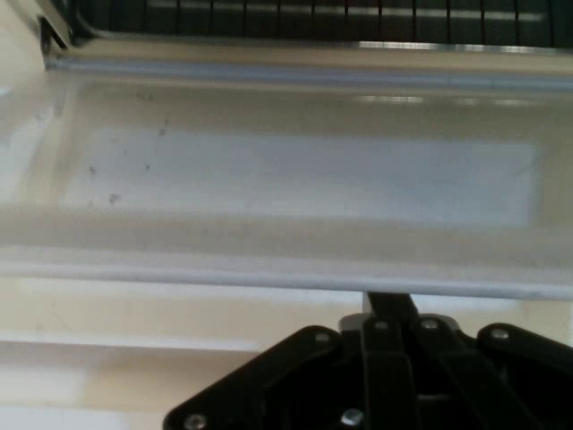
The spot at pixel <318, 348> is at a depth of 13 cm.
